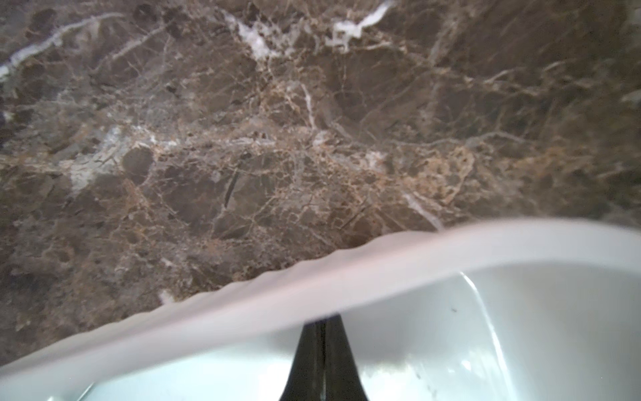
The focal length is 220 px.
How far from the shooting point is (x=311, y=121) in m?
0.10

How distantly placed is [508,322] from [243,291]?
11.5 centimetres

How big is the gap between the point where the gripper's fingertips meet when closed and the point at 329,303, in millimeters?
11

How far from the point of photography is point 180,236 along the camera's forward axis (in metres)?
0.11

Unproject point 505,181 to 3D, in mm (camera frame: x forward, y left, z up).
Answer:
(95, -79, 8)

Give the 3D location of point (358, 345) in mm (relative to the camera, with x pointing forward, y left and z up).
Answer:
(98, -18, -59)

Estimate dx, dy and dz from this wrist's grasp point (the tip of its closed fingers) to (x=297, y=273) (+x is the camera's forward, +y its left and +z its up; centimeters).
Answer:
(0.7, 1.0, 2.0)

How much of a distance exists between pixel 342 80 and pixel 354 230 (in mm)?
63

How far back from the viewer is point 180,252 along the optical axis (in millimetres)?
110

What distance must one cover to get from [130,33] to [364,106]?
120 mm

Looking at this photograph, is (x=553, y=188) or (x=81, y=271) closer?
(x=553, y=188)

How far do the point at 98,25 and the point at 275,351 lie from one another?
0.562ft

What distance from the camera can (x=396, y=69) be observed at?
9.9 centimetres

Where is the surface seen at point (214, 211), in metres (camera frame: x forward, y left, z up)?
(0.108, 0.049, -0.005)

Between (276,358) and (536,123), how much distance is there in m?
0.15

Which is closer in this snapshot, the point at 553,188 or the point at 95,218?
the point at 553,188

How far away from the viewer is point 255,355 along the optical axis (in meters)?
0.10

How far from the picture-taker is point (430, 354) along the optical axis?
0.10 meters

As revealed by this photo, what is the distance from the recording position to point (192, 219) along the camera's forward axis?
0.358 feet

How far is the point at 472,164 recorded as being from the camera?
0.10 m

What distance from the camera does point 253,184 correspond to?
4.17 inches

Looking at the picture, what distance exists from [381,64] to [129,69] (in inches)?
4.80

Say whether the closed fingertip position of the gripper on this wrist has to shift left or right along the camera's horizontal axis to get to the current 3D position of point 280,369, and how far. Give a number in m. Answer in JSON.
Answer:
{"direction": "left", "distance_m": 0.017}

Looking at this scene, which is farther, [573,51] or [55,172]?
[55,172]

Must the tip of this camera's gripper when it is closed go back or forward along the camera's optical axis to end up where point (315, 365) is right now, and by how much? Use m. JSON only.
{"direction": "back", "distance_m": 0.025}
